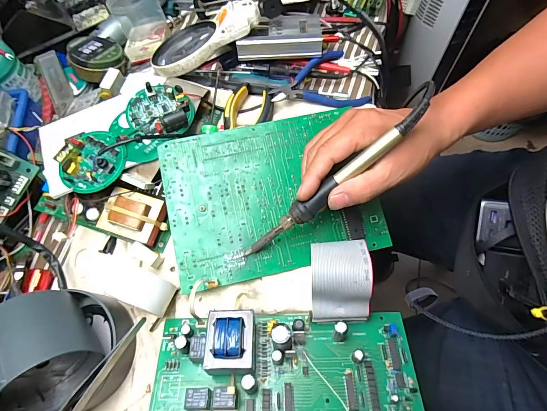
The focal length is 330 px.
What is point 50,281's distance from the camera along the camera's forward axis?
355 mm

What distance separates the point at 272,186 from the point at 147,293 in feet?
0.519

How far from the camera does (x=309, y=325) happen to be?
12.49 inches

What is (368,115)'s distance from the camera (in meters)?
0.279

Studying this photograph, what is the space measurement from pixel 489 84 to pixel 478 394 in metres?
0.342

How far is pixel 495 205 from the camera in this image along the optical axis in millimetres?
354

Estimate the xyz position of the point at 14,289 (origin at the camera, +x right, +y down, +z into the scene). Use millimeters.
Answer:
(-247, 80, 316)

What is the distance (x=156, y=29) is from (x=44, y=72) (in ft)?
0.526

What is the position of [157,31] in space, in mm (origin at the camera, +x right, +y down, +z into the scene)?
(-160, -241, 459)

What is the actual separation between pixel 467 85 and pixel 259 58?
23.4 centimetres

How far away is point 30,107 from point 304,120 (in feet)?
1.109

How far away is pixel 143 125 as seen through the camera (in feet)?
1.175

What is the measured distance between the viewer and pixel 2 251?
36.6 centimetres

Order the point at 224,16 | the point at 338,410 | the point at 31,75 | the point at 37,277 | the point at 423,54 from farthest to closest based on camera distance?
the point at 423,54 > the point at 31,75 > the point at 224,16 > the point at 37,277 > the point at 338,410

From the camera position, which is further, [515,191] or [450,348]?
[450,348]

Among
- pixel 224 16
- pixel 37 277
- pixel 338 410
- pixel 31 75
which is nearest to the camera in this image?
pixel 338 410

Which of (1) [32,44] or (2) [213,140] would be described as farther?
(1) [32,44]

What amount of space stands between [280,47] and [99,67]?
23.0 centimetres

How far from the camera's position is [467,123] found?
0.304 m

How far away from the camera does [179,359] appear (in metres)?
0.303

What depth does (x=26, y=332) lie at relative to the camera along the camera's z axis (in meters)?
0.258

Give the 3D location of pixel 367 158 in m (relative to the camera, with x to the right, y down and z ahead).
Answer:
(0.080, -0.040, 0.283)

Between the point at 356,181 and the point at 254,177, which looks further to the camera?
the point at 254,177
